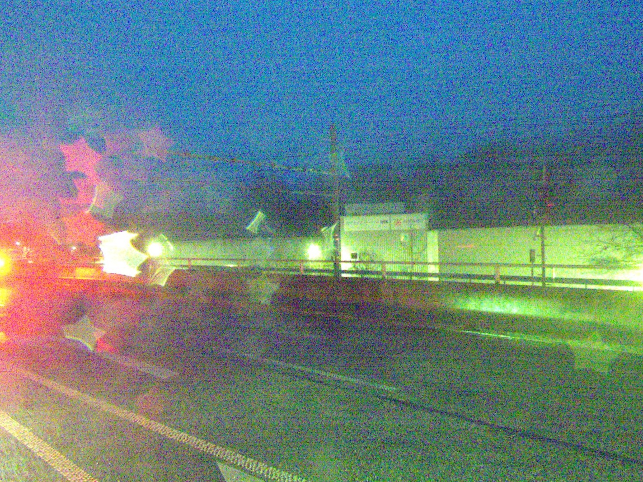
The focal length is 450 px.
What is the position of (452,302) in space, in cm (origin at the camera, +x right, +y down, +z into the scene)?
(230, 107, 817)

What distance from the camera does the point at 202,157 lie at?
69.7ft

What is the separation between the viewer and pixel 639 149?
26.0 meters

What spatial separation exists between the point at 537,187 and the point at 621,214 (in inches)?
559

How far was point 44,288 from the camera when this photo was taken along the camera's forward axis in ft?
57.5

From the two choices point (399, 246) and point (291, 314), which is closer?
point (291, 314)

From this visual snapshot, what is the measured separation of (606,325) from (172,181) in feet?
56.9

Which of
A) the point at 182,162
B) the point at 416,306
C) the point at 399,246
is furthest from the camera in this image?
the point at 399,246

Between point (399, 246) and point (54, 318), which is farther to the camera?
point (399, 246)

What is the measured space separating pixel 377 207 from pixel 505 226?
3310cm

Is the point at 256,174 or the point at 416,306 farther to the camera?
the point at 256,174

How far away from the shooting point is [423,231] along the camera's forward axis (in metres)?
50.8

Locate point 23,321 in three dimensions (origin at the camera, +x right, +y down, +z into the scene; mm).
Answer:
(-6225, 1645, 8998)

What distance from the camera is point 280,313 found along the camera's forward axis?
34.2 feet

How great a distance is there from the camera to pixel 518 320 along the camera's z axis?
7497 millimetres

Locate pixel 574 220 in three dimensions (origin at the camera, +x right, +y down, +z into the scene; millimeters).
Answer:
(22959, -1865, 42972)

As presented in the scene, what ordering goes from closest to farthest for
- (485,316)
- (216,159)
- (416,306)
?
1. (485,316)
2. (416,306)
3. (216,159)

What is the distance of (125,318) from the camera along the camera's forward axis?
31.6 ft

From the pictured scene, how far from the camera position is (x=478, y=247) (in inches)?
1719

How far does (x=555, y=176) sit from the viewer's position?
47.3ft

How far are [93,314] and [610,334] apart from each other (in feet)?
33.2

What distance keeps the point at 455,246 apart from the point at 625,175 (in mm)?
18592

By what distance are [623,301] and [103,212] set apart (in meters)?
71.7
